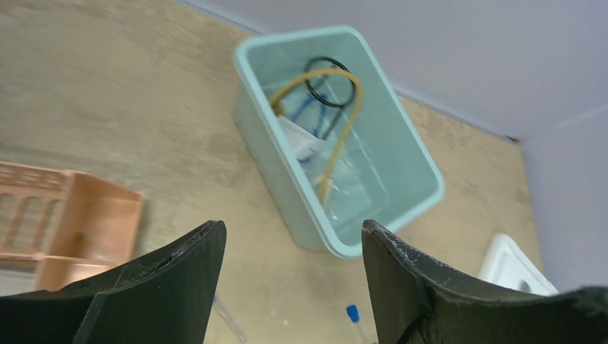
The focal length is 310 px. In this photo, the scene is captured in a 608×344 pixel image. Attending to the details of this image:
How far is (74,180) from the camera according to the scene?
1.001 ft

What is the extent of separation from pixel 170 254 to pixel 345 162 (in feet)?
1.56

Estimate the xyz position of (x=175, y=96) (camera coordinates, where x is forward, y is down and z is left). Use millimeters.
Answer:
(464, -119, 202)

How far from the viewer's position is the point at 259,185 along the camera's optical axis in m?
0.48

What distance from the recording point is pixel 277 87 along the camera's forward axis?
474 millimetres

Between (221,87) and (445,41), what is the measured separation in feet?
1.36

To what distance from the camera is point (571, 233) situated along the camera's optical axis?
2.257ft

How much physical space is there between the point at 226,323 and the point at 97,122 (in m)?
0.32

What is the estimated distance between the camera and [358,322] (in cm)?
47.4

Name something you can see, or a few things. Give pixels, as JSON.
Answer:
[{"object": "black wire ring", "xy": [331, 104]}, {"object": "bin", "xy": [401, 208]}]

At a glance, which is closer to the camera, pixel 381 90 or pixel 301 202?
pixel 301 202

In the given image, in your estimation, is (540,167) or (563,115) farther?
(540,167)

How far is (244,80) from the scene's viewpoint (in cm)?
36.2

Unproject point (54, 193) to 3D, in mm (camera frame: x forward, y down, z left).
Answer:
(358, 22, 299)

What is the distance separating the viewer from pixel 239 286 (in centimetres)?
41.9

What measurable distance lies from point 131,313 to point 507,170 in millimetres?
888

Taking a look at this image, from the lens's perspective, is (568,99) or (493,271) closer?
(493,271)

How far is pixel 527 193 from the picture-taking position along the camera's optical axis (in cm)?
77.6
